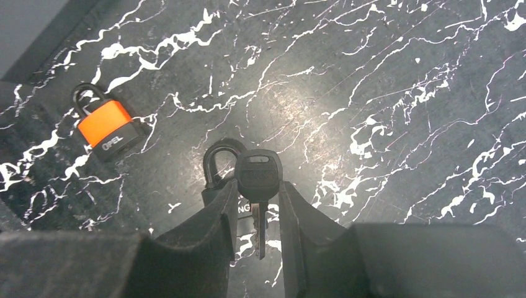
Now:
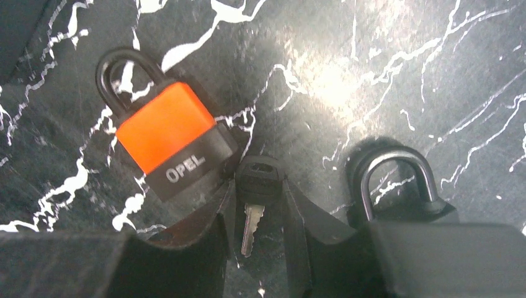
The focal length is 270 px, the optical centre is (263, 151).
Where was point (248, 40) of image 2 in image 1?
[156, 79]
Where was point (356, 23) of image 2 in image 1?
[212, 77]
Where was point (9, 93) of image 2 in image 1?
[24, 89]
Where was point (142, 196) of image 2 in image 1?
[86, 156]
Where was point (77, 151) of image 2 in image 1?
[54, 125]
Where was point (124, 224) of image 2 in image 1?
[72, 173]
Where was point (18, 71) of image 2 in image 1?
[32, 78]
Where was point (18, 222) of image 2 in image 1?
[8, 163]
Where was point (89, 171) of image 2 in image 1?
[58, 137]
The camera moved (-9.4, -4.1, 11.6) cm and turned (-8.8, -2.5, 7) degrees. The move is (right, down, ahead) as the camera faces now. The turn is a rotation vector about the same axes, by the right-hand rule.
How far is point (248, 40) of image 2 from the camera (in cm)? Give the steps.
In image 1: (156, 79)
Lens distortion: small
Corrected for the turn = (156, 79) rotated by (8.8, 2.5, -7) degrees = (154, 48)
Parallax in x = 154 - 248 = -94 px
Pixels from centre = 154 - 263 = -109 px
Depth = (focal length * move right - pixels from centre * move ahead) / parallax = (270 * (-9.4) - (-109) * 11.6) / (-94) = (-2538 - (-1264.4)) / (-94) = -1273.6 / (-94) = 13.5 cm
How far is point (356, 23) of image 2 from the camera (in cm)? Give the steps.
In image 1: (212, 77)
Lens distortion: small
Corrected for the turn = (212, 77) rotated by (8.8, 2.5, -7) degrees = (210, 38)
Parallax in x = 210 - 356 = -146 px
Pixels from centre = 210 - 263 = -53 px
Depth = (focal length * move right - pixels from centre * move ahead) / parallax = (270 * (-9.4) - (-53) * 11.6) / (-146) = (-2538 - (-614.8)) / (-146) = -1923.2 / (-146) = 13.2 cm
